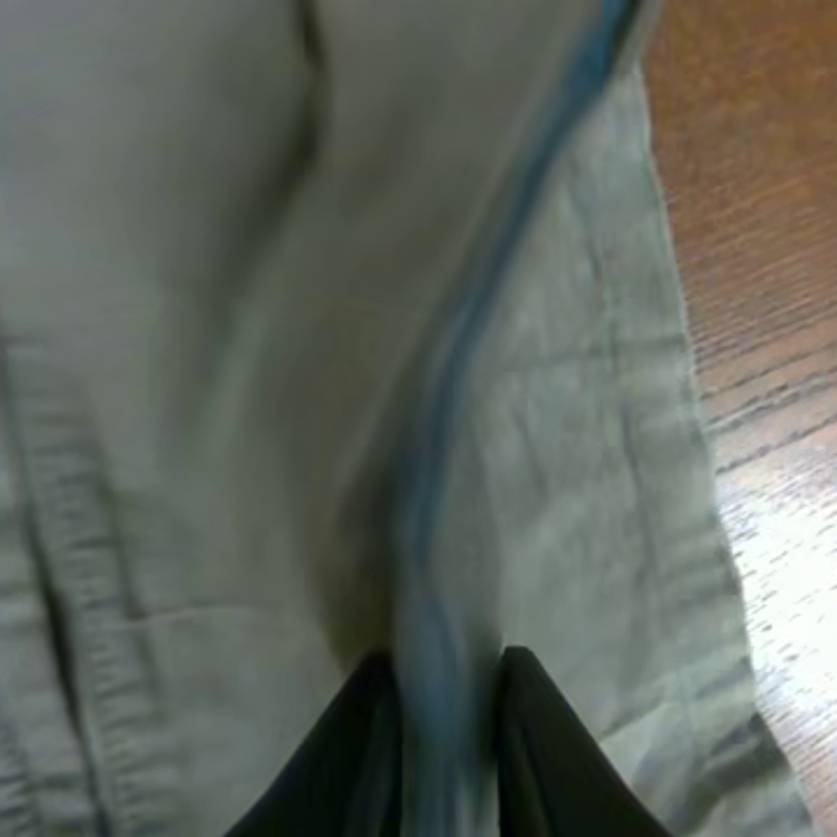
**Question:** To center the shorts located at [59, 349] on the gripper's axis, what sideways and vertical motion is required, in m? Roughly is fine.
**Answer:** left by 0.08 metres, up by 0.02 metres

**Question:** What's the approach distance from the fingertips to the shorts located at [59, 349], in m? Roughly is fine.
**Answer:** around 0.08 metres

